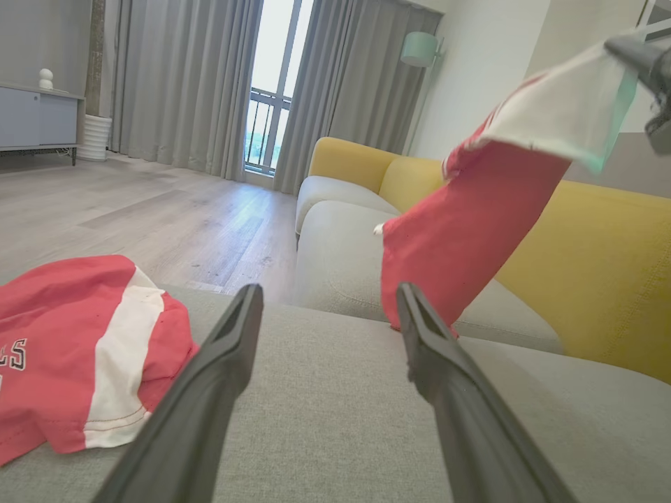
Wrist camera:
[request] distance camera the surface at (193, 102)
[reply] About 3.4 metres
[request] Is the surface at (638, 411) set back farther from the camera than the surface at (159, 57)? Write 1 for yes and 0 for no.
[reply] 0
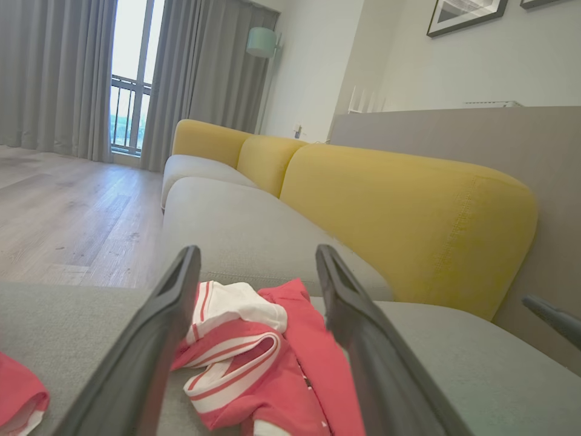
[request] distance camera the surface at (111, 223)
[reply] About 1.5 metres
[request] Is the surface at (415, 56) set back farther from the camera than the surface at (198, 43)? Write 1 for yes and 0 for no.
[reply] 0
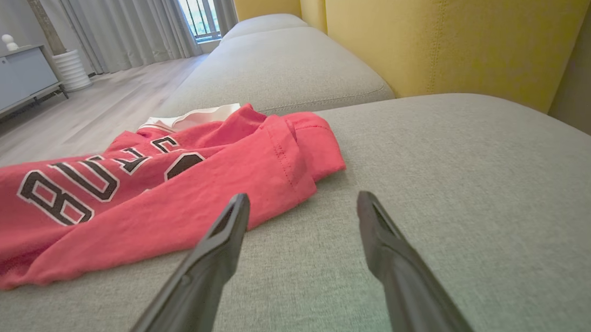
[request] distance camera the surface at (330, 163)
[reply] About 0.2 metres
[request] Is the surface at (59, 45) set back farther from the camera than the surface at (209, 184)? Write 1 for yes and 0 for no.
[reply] 1
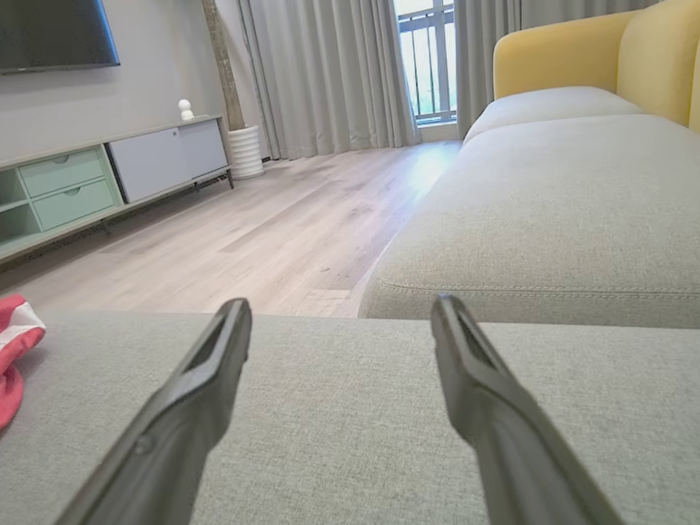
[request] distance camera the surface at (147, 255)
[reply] About 2.0 metres
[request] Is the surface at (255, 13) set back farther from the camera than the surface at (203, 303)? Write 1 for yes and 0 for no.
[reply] 1
